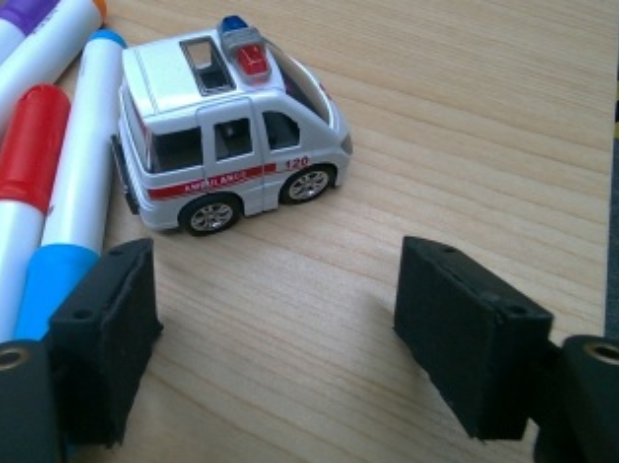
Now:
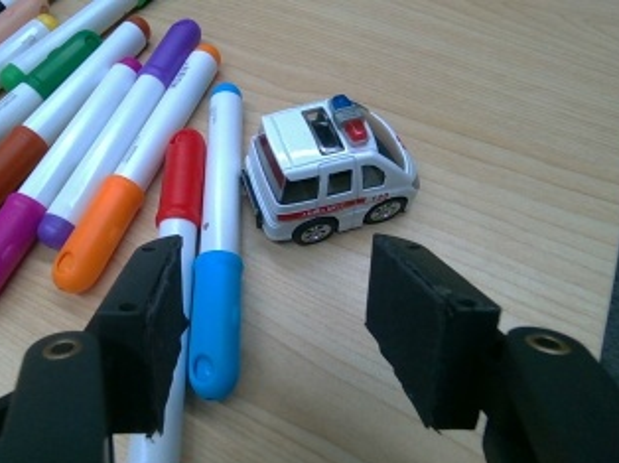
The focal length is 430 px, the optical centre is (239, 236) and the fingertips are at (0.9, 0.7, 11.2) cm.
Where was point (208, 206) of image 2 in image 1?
[59, 184]
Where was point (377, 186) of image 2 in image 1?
[291, 146]
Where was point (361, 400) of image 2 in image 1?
[272, 461]
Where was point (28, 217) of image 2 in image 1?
out of view
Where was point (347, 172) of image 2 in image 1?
[243, 122]
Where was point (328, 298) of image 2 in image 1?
[229, 309]
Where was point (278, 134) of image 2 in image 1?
[142, 71]
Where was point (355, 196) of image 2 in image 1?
[260, 160]
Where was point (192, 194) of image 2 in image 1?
[39, 167]
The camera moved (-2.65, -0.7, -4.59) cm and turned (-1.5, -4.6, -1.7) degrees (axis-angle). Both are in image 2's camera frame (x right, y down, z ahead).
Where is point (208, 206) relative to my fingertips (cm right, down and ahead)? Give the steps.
Same point in image 1: (59, 184)
Lens distortion: small
Without the rotation = (59, 184) rotated by (1.5, 4.6, 1.7) degrees = (99, 170)
Shift in x = 99 - 208 = -109 px
Pixels from centre = 99 - 239 = -140 px
Depth = (focal length * move right - pixels from centre * move ahead) / shift = (430 * (-2.65) - (-140) * (-4.59)) / (-109) = (-1139.5 - 642.6) / (-109) = -1782.1 / (-109) = 16.3 cm
Right of the camera = (x - centre x) * depth / focal length = (208 - 239) * 16.3 / 430 = -1.2 cm
Down from the camera = (y - centre y) * depth / focal length = (206 - 236) * 16.3 / 430 = -1.1 cm
Offset = (right, down, depth) - fingertips = (-1.2, -1.1, 16.3) - (0.9, 0.7, 11.2) = (-2.1, -1.8, 5.1) cm
Between the fingers? no
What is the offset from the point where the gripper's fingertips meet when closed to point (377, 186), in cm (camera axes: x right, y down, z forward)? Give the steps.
Same point in image 1: (291, 146)
Lens distortion: small
Without the rotation = (291, 146) rotated by (1.5, 4.6, 1.7) degrees = (330, 135)
Shift in y = 135 - 186 = -51 px
Pixels from centre = 135 - 236 = -101 px
Depth = (focal length * move down - pixels from centre * move ahead) / shift = (430 * (-0.7) - (-101) * (-4.59)) / (-51) = (-301 - 463.59) / (-51) = -764.59 / (-51) = 15.0 cm
Right of the camera = (x - centre x) * depth / focal length = (377 - 239) * 15.0 / 430 = 4.8 cm
Down from the camera = (y - centre y) * depth / focal length = (186 - 236) * 15.0 / 430 = -1.7 cm
Offset = (right, down, depth) - fingertips = (4.8, -1.7, 15.0) - (0.9, 0.7, 11.2) = (3.9, -2.4, 3.8) cm
Between the fingers? no
